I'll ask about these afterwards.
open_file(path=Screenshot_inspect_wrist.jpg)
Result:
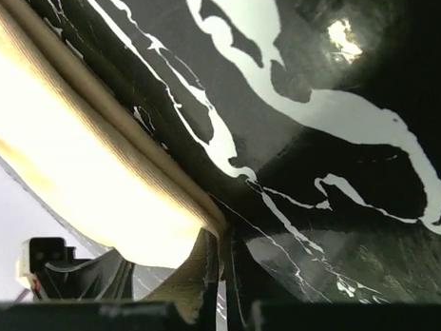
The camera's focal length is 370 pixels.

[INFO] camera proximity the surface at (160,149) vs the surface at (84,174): the surface at (160,149)
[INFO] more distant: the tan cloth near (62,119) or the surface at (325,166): the tan cloth near (62,119)
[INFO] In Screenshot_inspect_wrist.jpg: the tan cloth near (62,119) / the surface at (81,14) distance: 3.9 cm
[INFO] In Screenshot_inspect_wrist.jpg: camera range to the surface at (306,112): 7.8 cm
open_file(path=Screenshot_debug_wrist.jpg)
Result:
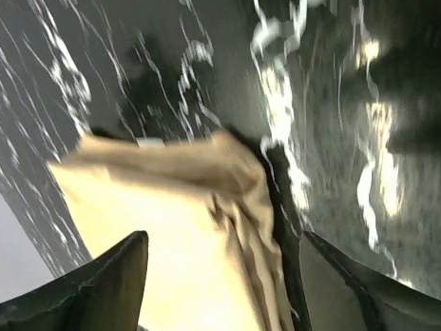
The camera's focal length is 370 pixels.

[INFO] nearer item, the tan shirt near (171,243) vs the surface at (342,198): the surface at (342,198)
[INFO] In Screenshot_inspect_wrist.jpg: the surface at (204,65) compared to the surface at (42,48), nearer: the surface at (204,65)
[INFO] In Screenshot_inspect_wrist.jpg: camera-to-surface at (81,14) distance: 11.2 cm
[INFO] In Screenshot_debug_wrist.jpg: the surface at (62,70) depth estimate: 31.1 cm
